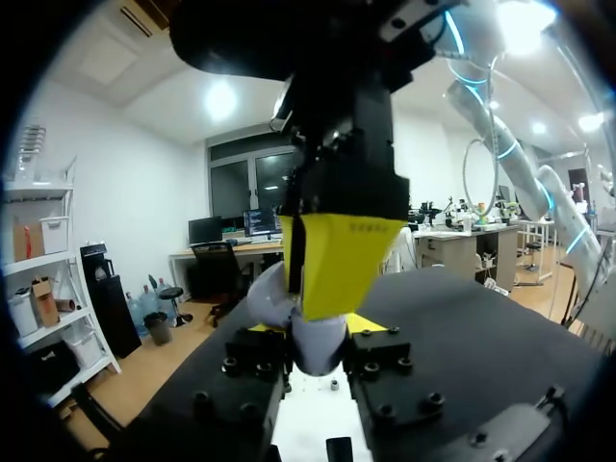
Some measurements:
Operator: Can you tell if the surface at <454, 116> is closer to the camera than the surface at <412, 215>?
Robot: no
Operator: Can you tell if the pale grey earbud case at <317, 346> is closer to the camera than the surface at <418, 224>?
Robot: yes
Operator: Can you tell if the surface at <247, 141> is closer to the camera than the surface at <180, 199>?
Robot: no
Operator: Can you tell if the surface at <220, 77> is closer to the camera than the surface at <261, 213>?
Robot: yes
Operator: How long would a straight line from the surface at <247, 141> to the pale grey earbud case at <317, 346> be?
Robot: 3.34 m
